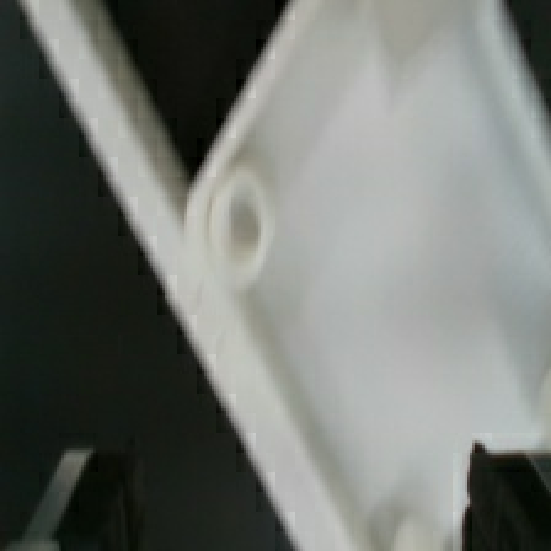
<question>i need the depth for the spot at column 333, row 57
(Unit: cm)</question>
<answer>It's 21 cm away.</answer>
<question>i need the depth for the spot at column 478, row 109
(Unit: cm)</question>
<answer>It's 20 cm away.</answer>
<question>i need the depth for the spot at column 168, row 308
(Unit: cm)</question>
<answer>It's 26 cm away.</answer>
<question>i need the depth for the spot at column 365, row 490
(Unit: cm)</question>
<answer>It's 25 cm away.</answer>
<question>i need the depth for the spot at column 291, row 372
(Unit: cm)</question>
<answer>It's 24 cm away.</answer>
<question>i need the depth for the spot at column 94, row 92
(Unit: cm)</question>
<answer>It's 21 cm away.</answer>
